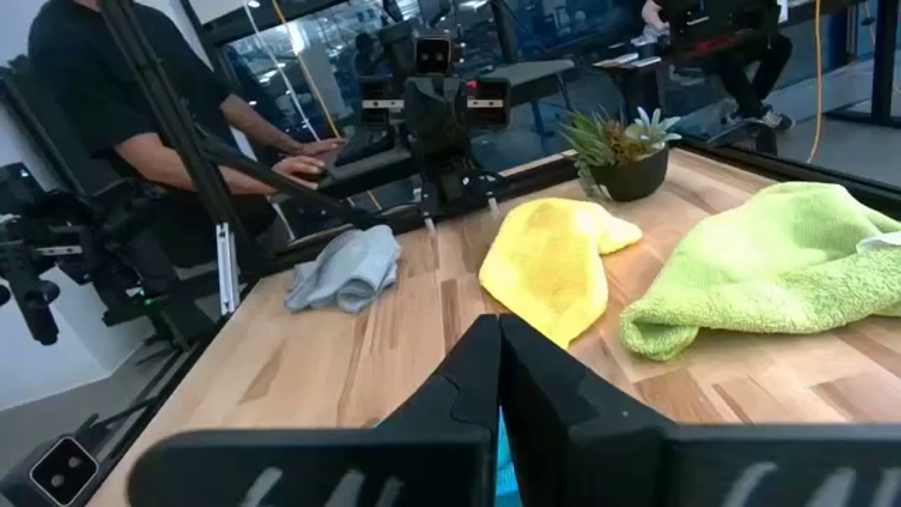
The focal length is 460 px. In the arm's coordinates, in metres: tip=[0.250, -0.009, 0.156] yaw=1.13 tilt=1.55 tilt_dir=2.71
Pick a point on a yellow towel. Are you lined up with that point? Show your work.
Yellow towel: at (542, 266)
Where the gripper would land if it went straight down: below the picture
Error right in the picture ≈ 0.034 m
Error up in the picture ≈ 0.331 m
Picture right, in the arm's axes = (cos(yaw), sin(yaw)) = (cos(1.13), sin(1.13)) = (0.427, 0.904)
Picture up, in the arm's axes = (-sin(yaw), cos(yaw)) = (-0.904, 0.427)
Move = error right × picture right + error up × picture up = 0.034 × (0.427, 0.904) + 0.331 × (-0.904, 0.427) = (-0.285, 0.172) m
Goal = tip + move = (0.250, -0.009) + (-0.285, 0.172) = (-0.035, 0.163) m
Distance to move = √((-0.285)² + 0.172²) = 0.333 m
Lined up (within 0.02 m)? 0.333 ≥ 0.02, so no
